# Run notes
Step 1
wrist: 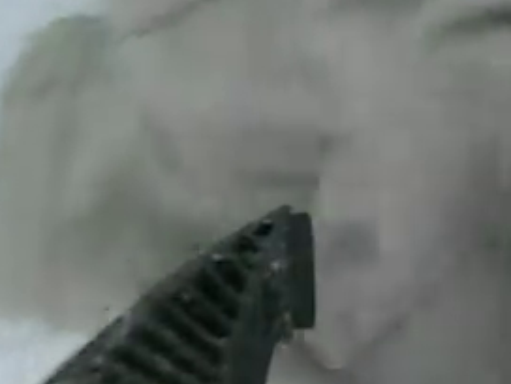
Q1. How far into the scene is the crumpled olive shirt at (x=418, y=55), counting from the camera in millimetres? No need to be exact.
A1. Looks like 171mm.

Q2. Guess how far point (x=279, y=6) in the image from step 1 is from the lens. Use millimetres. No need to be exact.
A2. I'd estimate 173mm.

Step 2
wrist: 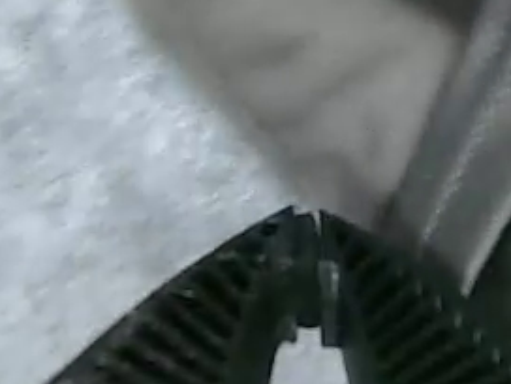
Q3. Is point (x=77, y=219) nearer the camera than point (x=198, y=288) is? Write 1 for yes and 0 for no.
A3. 0

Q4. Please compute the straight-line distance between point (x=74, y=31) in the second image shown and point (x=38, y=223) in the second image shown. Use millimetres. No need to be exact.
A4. The distance is about 44mm.

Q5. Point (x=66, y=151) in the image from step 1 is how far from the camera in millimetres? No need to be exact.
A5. The camera is 200mm from point (x=66, y=151) in the image from step 1.

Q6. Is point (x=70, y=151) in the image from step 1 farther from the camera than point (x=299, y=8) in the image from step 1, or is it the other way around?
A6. Point (x=70, y=151) in the image from step 1 is the more distant one.

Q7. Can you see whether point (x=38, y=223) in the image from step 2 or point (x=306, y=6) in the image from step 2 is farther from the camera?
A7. Farther: point (x=38, y=223) in the image from step 2

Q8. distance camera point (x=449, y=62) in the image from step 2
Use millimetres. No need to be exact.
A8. The depth is 149mm.

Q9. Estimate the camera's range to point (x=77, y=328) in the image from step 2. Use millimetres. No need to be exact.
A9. Depth: 198mm.

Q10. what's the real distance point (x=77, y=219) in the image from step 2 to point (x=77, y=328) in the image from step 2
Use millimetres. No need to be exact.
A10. It comes to 29mm.

